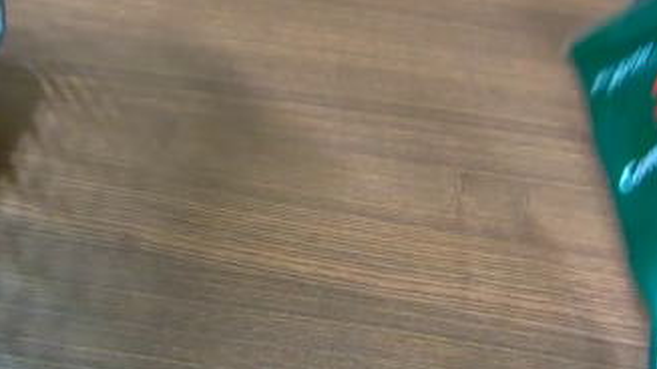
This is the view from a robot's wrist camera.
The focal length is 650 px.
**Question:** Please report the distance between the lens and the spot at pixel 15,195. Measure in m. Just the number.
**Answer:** 0.310

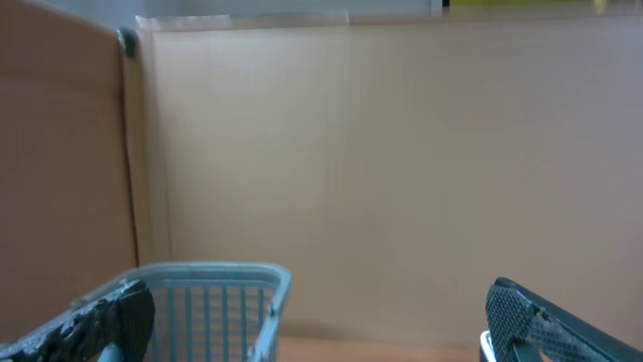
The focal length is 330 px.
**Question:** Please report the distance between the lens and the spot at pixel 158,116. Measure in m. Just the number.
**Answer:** 0.816

